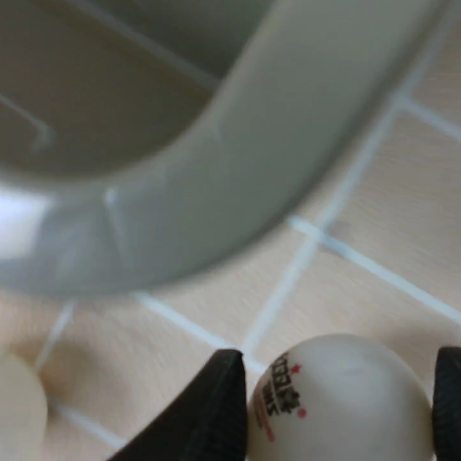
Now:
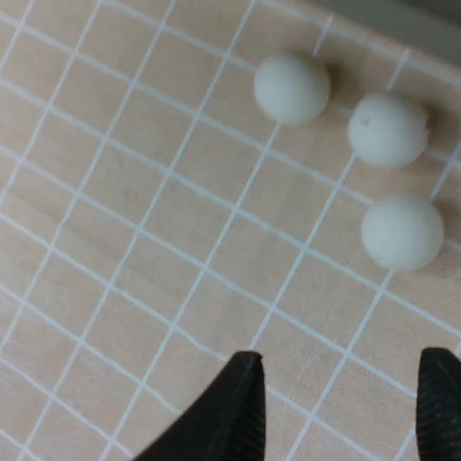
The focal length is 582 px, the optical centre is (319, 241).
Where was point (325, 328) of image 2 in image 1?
out of view
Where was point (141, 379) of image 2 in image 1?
out of view
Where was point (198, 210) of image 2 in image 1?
out of view
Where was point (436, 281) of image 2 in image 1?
out of view
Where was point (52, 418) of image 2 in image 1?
out of view
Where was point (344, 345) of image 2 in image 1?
out of view
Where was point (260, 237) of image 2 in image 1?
out of view
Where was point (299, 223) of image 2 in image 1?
out of view
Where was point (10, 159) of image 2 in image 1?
out of view
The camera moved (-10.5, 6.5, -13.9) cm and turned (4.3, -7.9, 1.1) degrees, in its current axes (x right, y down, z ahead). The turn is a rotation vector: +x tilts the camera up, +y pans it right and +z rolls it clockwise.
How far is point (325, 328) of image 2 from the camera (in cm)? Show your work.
Match in image 1: out of view, so can't triangulate
Estimated depth ≈ 31.5 cm
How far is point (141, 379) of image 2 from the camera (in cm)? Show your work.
Match in image 1: out of view, so can't triangulate
Estimated depth ≈ 34.2 cm
